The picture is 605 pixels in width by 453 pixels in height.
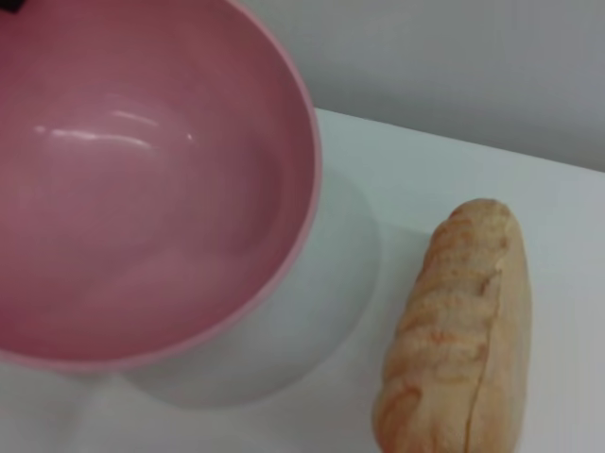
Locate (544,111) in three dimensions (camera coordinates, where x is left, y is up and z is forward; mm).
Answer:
(-142, 70, 348)

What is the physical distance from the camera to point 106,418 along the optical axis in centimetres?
24.7

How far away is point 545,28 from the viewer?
1.020 ft

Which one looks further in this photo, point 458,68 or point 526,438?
point 458,68

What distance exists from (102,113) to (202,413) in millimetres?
157

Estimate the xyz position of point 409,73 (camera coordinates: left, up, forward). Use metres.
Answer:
(-0.064, 0.099, 0.366)

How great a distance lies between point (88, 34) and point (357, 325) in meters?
0.183

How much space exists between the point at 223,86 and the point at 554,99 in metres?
0.196

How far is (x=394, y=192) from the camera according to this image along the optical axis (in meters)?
0.332

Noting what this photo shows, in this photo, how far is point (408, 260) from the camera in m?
0.298

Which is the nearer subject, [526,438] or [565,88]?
[526,438]

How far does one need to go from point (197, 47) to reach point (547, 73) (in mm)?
198

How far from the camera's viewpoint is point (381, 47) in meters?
0.361

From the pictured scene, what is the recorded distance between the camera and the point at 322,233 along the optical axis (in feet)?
1.027

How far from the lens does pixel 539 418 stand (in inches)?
9.49

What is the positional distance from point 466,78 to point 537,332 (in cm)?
16.4

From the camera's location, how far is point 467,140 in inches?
15.18

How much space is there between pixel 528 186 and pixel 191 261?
195mm

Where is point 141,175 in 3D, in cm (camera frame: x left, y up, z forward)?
(8.7, 2.7, 29.8)

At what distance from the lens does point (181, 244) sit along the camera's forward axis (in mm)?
281
